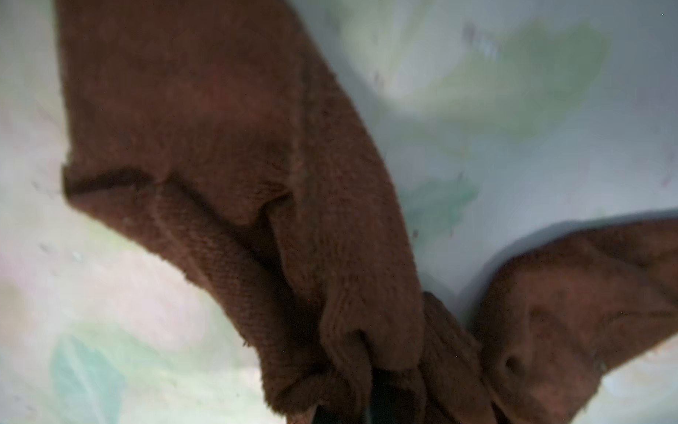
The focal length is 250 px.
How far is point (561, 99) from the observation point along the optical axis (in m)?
0.07

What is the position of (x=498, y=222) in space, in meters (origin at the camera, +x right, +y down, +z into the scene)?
(0.056, 0.004, 0.085)

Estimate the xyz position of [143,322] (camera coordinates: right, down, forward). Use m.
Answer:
(-0.071, 0.037, 0.090)

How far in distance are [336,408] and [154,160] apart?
8.1 centimetres

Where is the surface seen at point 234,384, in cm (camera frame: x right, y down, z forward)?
(-4.4, 6.7, 10.2)

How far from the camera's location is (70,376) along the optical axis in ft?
0.32

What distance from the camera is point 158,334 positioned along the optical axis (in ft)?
0.30

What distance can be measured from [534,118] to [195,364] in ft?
0.47

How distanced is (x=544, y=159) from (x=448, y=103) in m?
0.04

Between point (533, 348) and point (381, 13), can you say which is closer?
point (381, 13)

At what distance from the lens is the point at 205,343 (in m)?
0.10

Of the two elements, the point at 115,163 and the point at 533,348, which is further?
the point at 533,348

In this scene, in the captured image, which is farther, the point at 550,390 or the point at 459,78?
the point at 550,390

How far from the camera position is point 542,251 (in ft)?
0.29

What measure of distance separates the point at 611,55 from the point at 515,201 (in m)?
0.04

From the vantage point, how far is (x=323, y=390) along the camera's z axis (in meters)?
0.07

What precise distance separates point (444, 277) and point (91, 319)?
12.7cm

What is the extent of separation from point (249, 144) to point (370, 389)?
0.07m

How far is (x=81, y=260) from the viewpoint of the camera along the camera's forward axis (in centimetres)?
8.1

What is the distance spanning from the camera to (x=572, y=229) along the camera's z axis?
0.09 meters

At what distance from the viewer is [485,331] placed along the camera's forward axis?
0.09 meters
